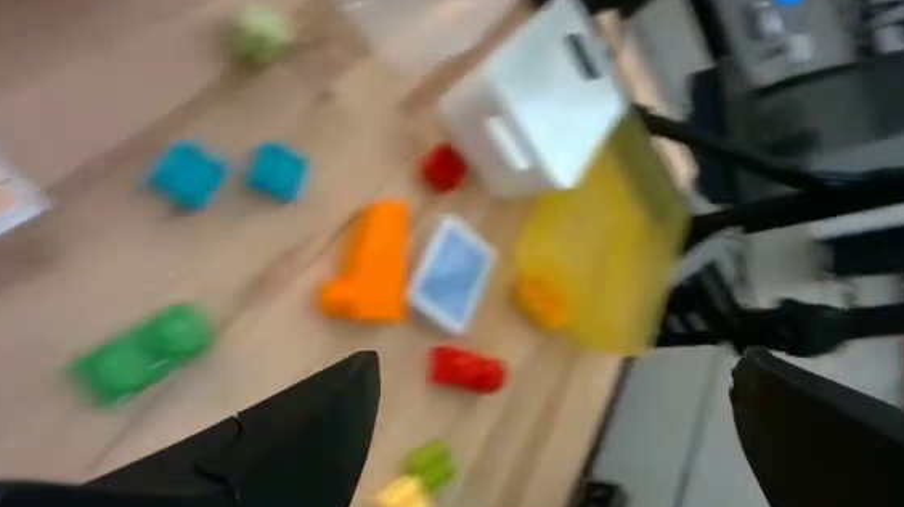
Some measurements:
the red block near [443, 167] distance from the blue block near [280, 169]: 14.8 cm
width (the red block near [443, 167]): 3.6 cm
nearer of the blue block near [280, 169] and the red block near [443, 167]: the blue block
